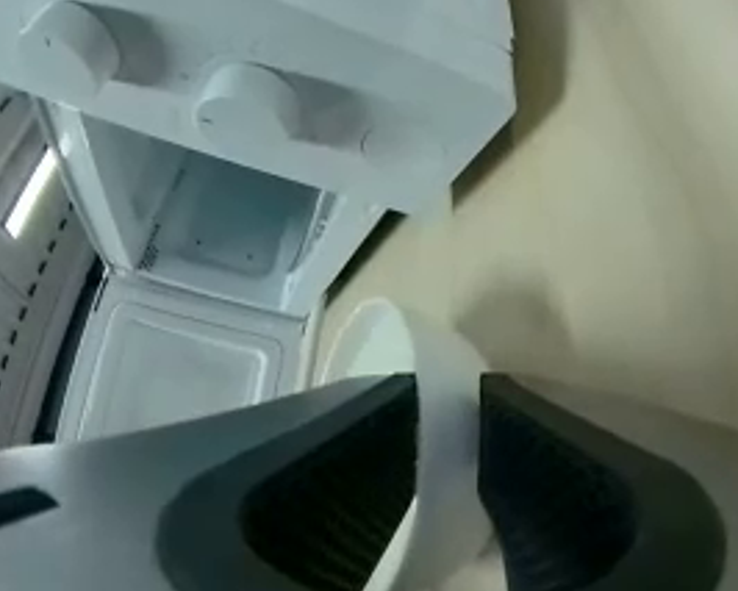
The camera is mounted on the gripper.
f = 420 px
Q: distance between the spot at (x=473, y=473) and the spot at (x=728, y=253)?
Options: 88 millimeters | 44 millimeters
88 millimeters
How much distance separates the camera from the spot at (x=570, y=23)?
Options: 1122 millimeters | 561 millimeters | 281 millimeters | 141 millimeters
141 millimeters
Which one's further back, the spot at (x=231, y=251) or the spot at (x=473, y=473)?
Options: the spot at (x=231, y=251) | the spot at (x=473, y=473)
the spot at (x=231, y=251)
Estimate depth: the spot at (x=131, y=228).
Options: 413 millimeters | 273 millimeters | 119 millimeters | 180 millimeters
413 millimeters
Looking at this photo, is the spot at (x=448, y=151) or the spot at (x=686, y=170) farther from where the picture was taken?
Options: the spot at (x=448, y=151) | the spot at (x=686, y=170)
the spot at (x=448, y=151)
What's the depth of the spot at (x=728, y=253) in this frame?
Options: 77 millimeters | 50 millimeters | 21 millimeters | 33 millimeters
77 millimeters
